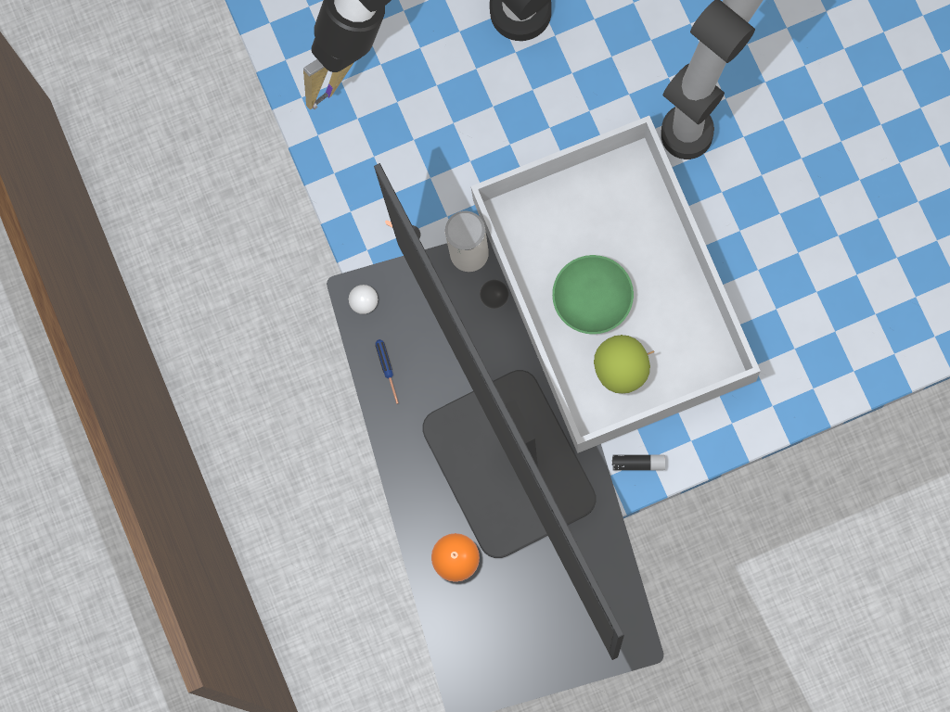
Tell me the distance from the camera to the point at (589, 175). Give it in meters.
I'd estimate 3.17 m.
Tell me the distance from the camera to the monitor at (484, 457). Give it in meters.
I'd estimate 3.09 m.
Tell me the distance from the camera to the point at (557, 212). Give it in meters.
I'd estimate 3.16 m.
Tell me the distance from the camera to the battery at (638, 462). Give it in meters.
I'd estimate 3.07 m.
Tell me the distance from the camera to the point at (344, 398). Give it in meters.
I'd estimate 3.99 m.
